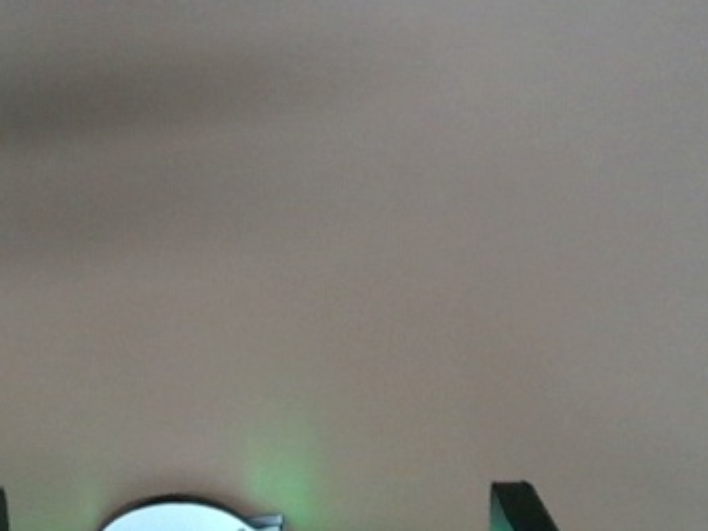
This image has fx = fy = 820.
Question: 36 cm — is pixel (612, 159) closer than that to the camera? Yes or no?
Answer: no

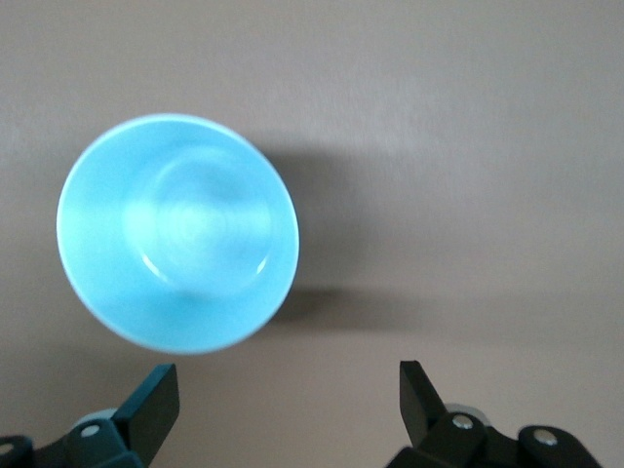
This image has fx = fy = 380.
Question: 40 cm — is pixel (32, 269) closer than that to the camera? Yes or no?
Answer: yes

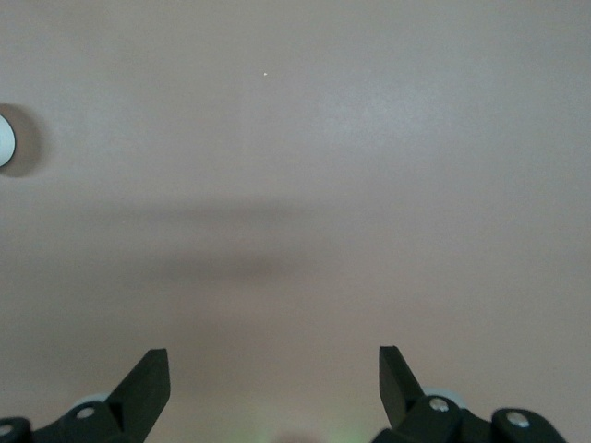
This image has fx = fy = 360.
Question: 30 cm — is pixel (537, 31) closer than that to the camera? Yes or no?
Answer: no

